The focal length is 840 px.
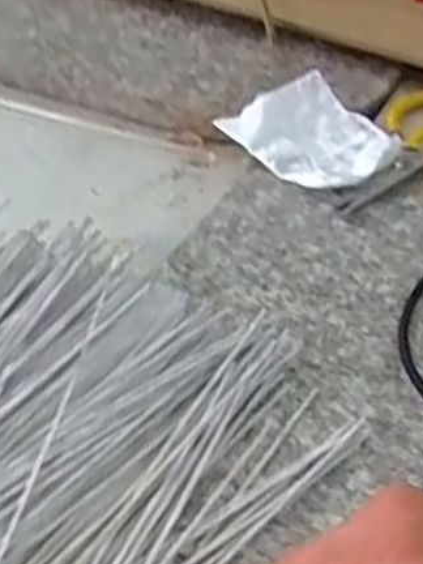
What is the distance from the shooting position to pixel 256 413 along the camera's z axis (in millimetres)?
401

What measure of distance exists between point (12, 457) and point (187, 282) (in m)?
0.162

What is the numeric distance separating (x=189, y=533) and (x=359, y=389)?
122 mm

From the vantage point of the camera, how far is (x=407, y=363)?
0.428 m

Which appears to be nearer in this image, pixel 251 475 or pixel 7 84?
pixel 251 475

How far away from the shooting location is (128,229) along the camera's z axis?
561 mm

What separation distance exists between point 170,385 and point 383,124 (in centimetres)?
30.4

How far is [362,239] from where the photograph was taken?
51.2 cm

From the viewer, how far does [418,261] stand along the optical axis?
1.634 feet

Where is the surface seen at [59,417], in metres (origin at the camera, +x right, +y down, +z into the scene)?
(-0.066, 0.059, 0.367)

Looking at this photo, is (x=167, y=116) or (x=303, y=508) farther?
(x=167, y=116)

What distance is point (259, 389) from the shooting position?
0.411 m

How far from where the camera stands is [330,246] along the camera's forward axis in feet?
1.664

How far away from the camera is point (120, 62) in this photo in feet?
2.215

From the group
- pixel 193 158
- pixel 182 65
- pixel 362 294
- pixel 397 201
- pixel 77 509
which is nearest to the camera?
pixel 77 509

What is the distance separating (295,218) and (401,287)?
85 millimetres

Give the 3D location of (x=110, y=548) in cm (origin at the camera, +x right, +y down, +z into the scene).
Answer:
(-4.2, 10.9, 33.5)

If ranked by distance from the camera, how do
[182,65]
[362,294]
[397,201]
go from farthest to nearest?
[182,65] > [397,201] > [362,294]

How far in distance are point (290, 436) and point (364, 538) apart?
0.501 feet

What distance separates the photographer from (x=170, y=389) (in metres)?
0.393

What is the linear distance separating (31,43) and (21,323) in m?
0.349

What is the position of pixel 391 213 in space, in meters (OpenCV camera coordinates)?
(0.114, -0.043, 0.535)

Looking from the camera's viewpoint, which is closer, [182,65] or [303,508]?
[303,508]
